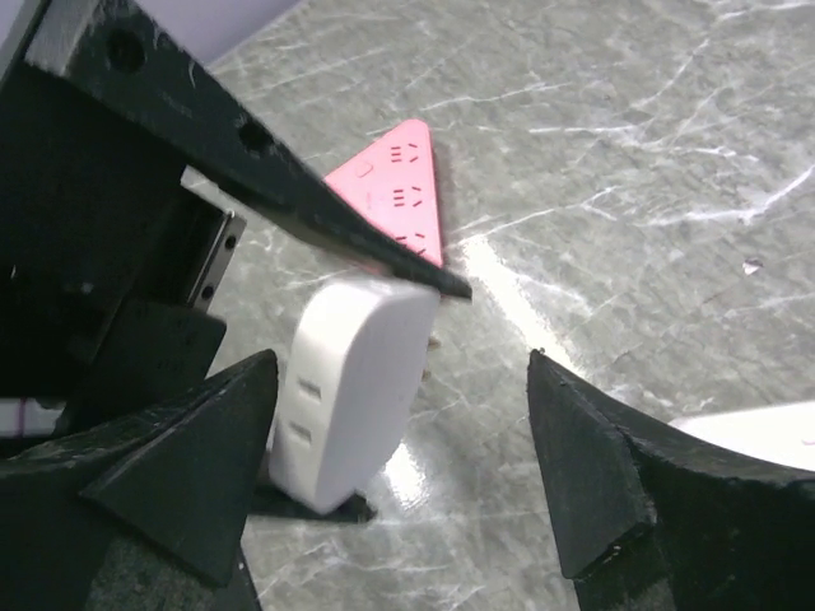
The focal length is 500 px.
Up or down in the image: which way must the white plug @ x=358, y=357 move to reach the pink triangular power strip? up
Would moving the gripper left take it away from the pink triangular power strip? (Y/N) N
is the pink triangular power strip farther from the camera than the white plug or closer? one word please farther
